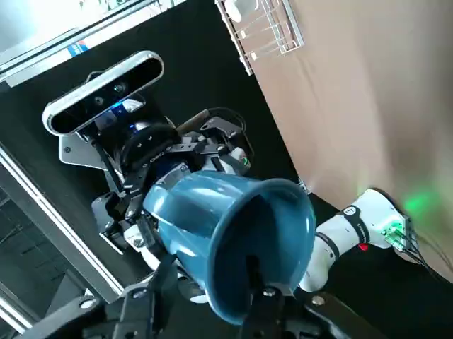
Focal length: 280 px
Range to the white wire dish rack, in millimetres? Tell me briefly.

Estimated at 869 millimetres.

